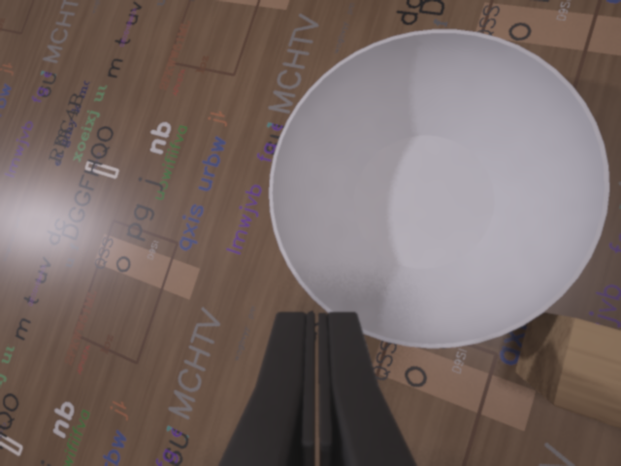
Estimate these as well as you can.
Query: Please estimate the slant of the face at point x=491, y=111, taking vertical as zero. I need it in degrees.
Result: Approx. 46 deg
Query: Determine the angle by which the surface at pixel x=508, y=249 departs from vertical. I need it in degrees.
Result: Approx. 50 deg
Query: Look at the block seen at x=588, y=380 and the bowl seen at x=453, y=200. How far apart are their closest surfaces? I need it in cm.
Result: Approx. 0.4 cm
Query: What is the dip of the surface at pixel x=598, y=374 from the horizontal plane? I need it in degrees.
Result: Approx. 0 deg
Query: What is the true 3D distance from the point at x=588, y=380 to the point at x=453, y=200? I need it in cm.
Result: Approx. 7.9 cm
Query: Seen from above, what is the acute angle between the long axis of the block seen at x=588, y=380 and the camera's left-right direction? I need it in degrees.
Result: Approx. 17 deg
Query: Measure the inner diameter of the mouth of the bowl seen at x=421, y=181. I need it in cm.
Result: Approx. 10.9 cm
